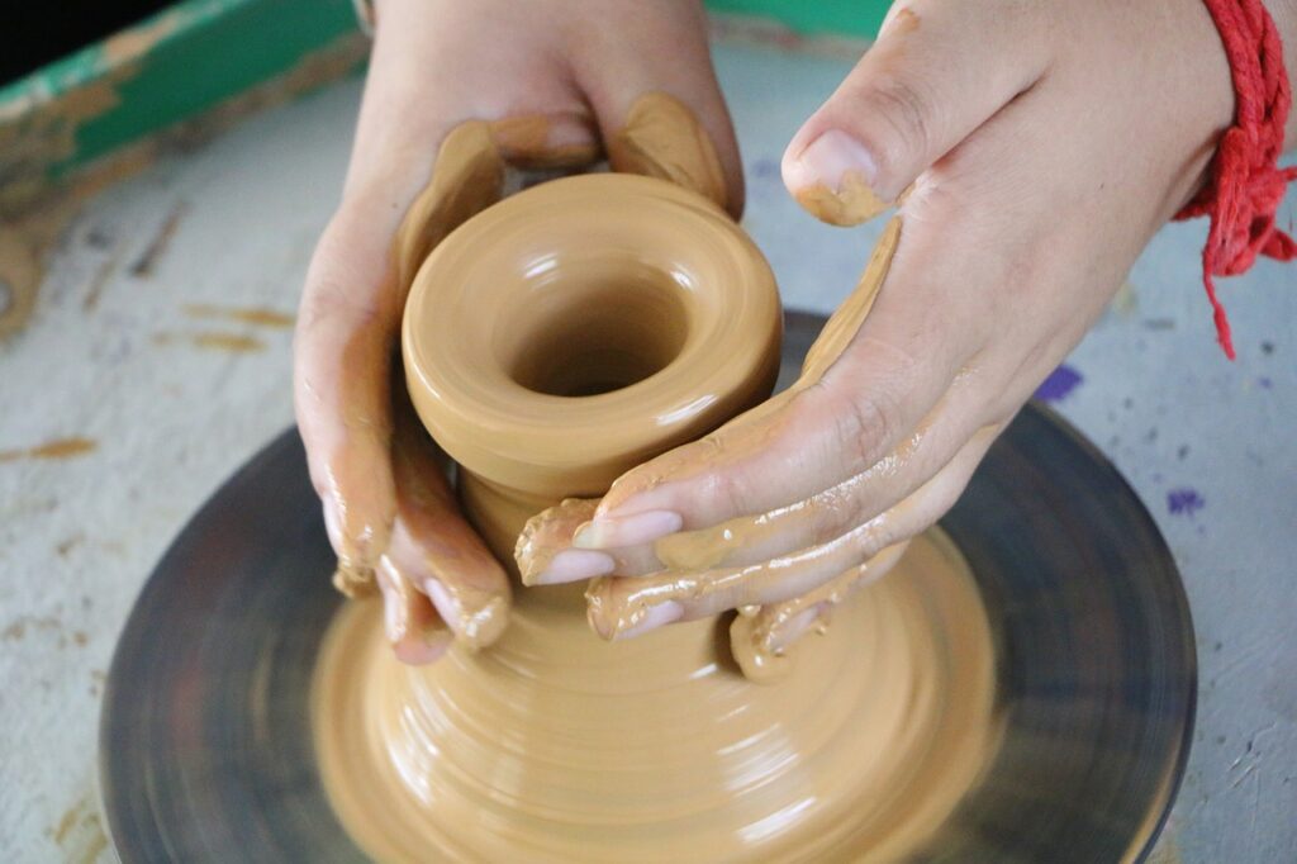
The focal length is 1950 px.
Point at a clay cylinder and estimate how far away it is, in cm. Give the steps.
Location: (585, 337)
Opposite edges: (430, 431), (749, 240)
Span in the image = sqrt((749 - 430)**2 + (431 - 240)**2) = 372 px
Real span ~ 8.3 cm
Depth = focal length * real span / span in the image = 1950 * 8.3 / 372 = 43.5 cm
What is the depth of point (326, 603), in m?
0.537
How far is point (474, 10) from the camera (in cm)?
51.8
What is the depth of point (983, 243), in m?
0.421
